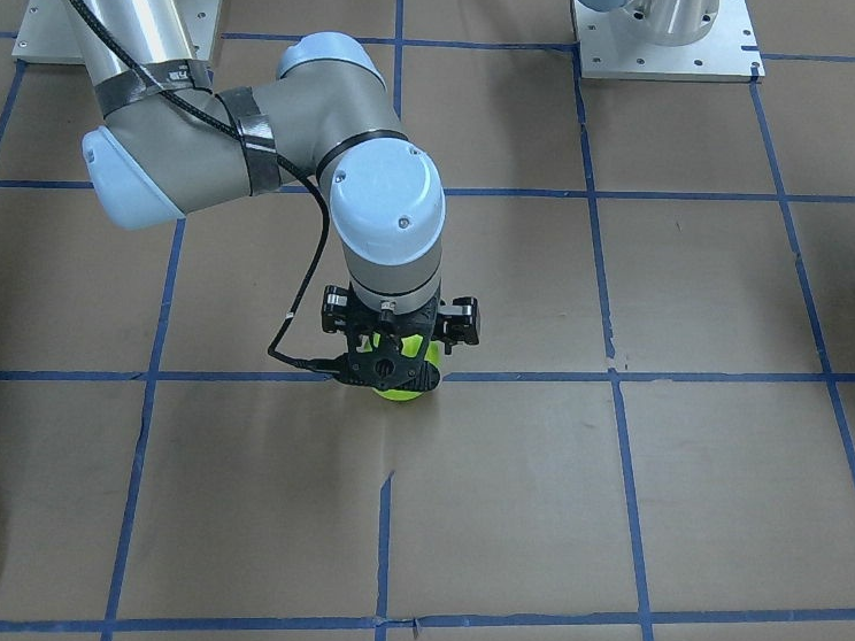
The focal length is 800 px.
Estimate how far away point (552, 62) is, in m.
1.089
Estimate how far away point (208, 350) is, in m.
0.861
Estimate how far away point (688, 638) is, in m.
0.740
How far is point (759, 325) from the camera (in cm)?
90.5
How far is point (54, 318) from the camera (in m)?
0.869
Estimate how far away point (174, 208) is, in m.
0.573
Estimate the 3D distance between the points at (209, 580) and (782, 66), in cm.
95.0
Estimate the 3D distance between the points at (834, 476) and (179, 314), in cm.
71.3
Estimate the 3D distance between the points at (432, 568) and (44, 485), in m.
0.387
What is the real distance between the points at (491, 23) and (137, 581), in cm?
80.3
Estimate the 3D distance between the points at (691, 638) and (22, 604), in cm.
61.3
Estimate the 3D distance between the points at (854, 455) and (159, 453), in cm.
71.3
